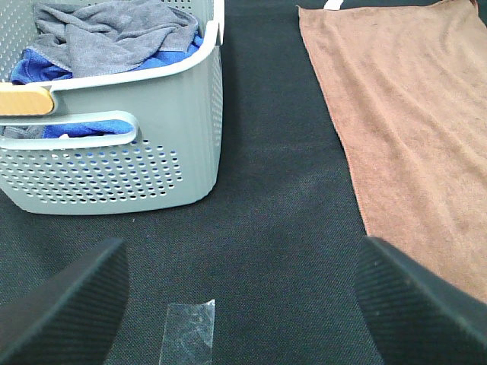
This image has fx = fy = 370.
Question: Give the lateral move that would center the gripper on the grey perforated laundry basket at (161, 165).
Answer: 7.2cm left

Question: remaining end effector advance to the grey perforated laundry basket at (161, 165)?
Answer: 23.0cm

